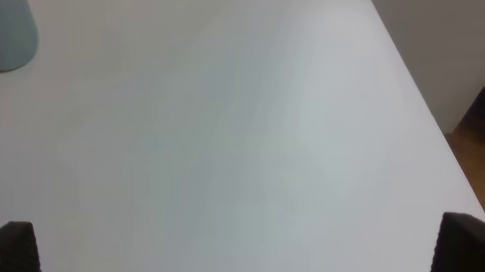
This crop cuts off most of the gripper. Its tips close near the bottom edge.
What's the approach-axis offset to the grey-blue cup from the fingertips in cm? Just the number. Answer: 34.4
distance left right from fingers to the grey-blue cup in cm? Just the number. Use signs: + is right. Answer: -18.8
